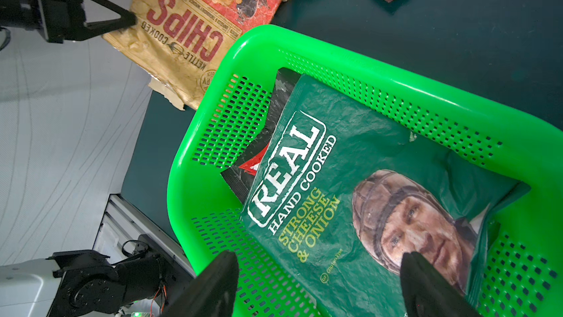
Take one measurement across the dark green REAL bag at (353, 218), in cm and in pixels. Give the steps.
Physical size ≈ 23.5 cm
Edge pixels: (257, 171), (480, 282)
Apparent size = √((480 − 257)² + (282 − 171)²) = 249 px
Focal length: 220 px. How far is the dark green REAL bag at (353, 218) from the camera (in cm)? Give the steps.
Distance from the camera = focal length × physical size / apparent size = 220 × 23.5 / 249 = 20.8 cm
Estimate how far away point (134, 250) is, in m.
0.44
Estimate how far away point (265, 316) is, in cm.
21.5
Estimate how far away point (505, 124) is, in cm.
14.1
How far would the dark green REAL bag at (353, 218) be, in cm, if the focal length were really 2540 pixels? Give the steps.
Distance from the camera = focal length × physical size / apparent size = 2540 × 23.5 / 249 = 239.7 cm
